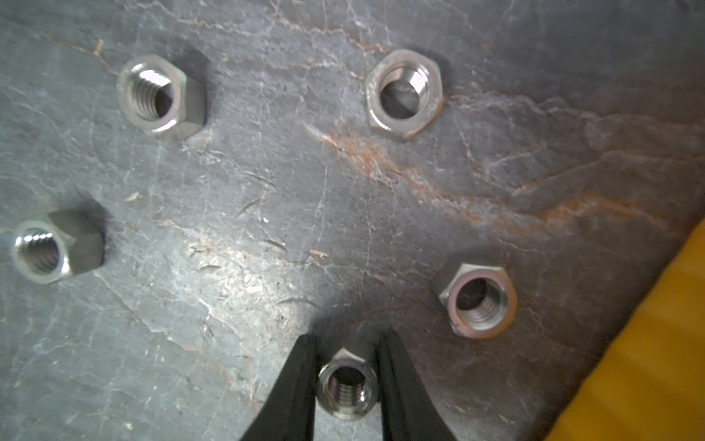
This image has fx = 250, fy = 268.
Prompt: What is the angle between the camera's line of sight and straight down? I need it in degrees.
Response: 7°

